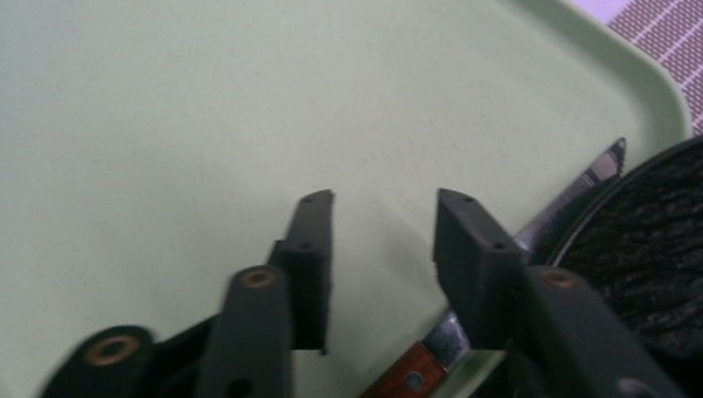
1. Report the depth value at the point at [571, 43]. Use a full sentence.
The camera depth at the point at [571, 43] is 5.7 in.
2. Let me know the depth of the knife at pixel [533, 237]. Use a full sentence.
From the lens, the knife at pixel [533, 237] is about 5.1 in away.
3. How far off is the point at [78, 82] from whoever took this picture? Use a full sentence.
In this image, the depth of the point at [78, 82] is roughly 6.5 in.
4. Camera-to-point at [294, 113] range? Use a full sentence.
The camera is separated from the point at [294, 113] by 6.0 in.
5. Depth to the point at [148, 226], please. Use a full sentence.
The distance between the lens and the point at [148, 226] is 5.7 in.
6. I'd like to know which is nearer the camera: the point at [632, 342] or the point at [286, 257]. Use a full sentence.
Of the two, the point at [632, 342] and the point at [286, 257], the one nearest the camera is the point at [632, 342].
